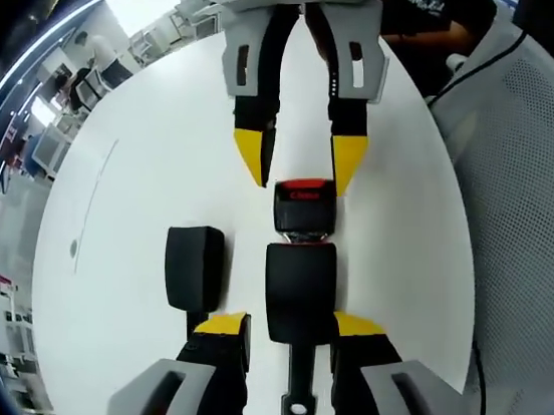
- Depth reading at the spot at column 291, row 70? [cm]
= 27.8
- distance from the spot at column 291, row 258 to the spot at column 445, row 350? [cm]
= 16.3
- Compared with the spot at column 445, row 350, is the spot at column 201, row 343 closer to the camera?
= yes
